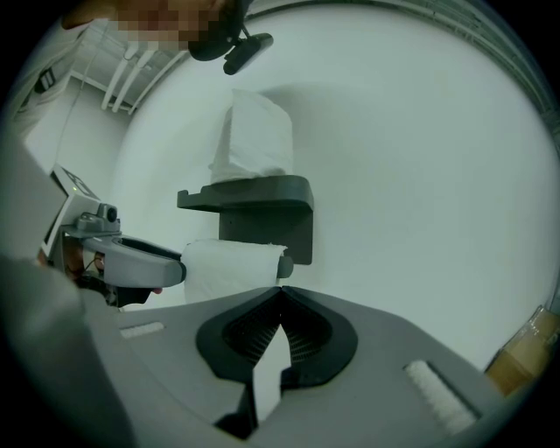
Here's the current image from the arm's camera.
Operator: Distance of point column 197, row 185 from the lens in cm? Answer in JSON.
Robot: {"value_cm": 25.4}
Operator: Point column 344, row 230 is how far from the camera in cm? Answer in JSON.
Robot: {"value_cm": 17.1}
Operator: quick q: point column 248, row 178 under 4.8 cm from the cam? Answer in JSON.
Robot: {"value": false}
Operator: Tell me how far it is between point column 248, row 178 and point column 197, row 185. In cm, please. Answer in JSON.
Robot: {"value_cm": 21.6}
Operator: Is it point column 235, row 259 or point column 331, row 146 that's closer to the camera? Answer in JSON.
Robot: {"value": "point column 235, row 259"}
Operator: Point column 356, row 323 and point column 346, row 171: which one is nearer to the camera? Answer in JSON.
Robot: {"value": "point column 356, row 323"}
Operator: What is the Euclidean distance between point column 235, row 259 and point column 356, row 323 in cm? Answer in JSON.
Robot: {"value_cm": 10.8}
